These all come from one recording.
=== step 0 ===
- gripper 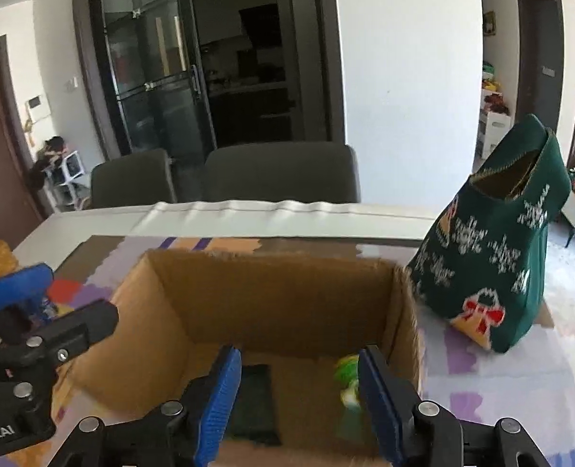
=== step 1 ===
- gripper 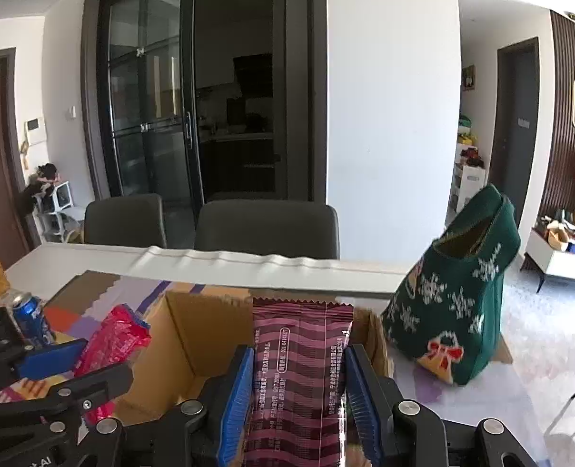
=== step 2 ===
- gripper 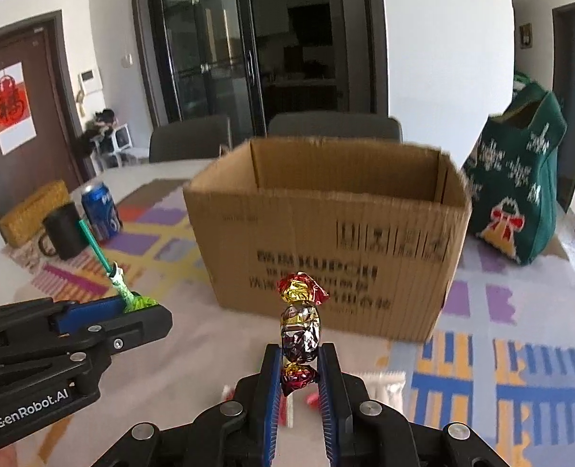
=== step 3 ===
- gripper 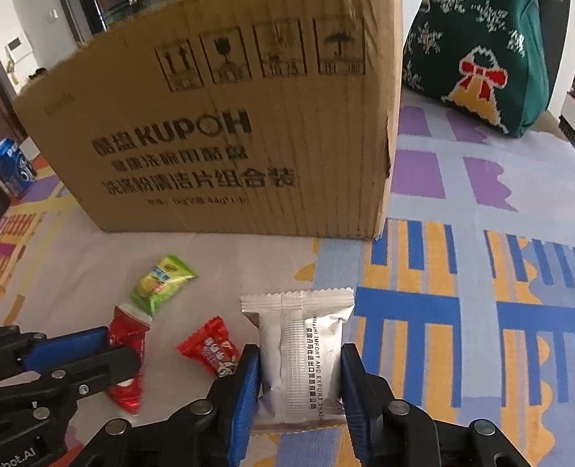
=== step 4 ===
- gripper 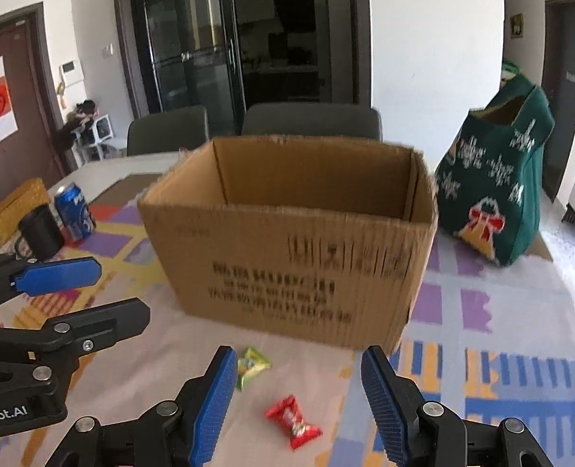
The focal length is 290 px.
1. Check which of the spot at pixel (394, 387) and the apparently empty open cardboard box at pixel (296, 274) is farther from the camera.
apparently empty open cardboard box at pixel (296, 274)
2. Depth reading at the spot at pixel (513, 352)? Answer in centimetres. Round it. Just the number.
22
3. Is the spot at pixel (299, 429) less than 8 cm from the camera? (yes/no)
no
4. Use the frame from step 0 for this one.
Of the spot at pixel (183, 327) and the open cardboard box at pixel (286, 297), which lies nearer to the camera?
open cardboard box at pixel (286, 297)
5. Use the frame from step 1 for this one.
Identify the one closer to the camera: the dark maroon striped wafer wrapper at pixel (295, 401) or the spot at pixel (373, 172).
dark maroon striped wafer wrapper at pixel (295, 401)
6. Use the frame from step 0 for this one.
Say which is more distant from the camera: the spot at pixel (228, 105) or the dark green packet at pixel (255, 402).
spot at pixel (228, 105)
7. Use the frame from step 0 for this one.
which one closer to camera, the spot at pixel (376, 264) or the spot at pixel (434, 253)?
spot at pixel (376, 264)
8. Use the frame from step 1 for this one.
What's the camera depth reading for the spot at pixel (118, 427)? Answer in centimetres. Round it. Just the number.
6
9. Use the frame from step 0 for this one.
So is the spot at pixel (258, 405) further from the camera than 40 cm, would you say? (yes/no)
no
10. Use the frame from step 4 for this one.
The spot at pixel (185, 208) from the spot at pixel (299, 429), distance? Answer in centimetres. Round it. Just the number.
19
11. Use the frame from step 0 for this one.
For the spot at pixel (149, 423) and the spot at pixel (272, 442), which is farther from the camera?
spot at pixel (272, 442)
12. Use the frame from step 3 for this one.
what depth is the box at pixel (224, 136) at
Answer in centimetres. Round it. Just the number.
13
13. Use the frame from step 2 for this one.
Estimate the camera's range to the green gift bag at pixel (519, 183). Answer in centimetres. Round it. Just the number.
29
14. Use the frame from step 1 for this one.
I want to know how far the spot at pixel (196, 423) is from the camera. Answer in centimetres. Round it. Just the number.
6
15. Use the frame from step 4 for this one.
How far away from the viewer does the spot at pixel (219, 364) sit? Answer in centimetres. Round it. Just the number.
10
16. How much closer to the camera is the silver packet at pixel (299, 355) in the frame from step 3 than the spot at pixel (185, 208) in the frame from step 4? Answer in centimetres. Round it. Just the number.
11
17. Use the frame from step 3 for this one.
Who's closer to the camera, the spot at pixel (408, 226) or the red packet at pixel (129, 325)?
red packet at pixel (129, 325)
